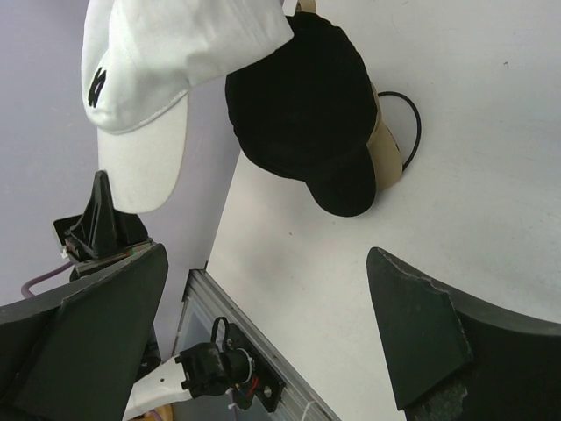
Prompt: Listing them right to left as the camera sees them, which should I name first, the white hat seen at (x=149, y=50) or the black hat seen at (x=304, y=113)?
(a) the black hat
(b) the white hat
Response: a

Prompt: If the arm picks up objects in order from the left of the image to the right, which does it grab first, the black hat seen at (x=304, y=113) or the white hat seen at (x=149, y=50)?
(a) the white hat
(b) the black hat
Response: a

